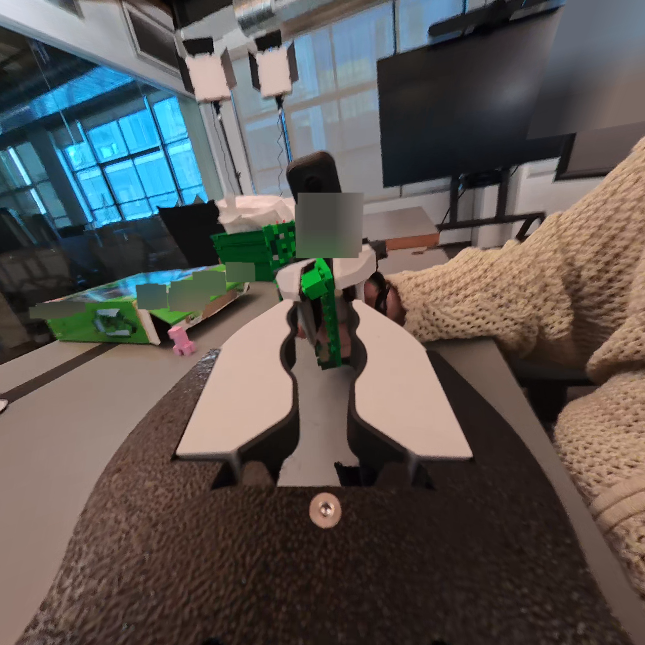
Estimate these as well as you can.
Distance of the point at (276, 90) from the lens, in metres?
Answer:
1.733 metres
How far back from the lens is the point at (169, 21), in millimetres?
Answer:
3153 millimetres
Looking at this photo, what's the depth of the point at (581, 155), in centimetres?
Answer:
74.3 centimetres
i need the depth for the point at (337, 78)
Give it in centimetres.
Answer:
339.0 centimetres
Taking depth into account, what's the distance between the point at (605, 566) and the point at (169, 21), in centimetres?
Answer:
509.2 centimetres
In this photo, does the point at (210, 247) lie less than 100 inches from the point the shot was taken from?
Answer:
yes
